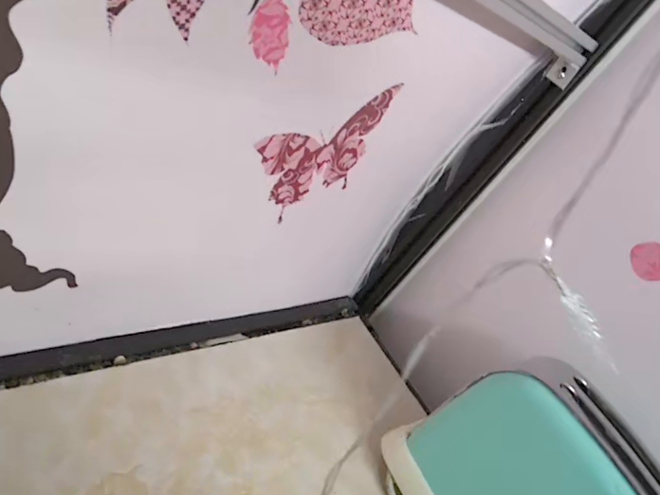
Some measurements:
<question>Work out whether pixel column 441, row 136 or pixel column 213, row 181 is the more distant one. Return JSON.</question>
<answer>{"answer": "pixel column 441, row 136"}</answer>
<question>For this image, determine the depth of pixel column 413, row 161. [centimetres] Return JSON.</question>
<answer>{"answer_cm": 81.7}</answer>
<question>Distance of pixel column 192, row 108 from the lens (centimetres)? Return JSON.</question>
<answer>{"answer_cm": 49.1}</answer>
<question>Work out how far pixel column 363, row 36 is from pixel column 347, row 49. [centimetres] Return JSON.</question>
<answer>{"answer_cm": 1.8}</answer>
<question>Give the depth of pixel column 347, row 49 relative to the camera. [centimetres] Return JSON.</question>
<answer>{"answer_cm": 56.2}</answer>
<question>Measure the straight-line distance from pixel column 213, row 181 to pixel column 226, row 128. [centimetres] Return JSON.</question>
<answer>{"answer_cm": 5.8}</answer>
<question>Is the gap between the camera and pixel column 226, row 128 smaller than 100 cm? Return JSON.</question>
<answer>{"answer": true}</answer>
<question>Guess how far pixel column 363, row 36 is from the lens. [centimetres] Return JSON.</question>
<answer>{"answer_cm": 55.8}</answer>
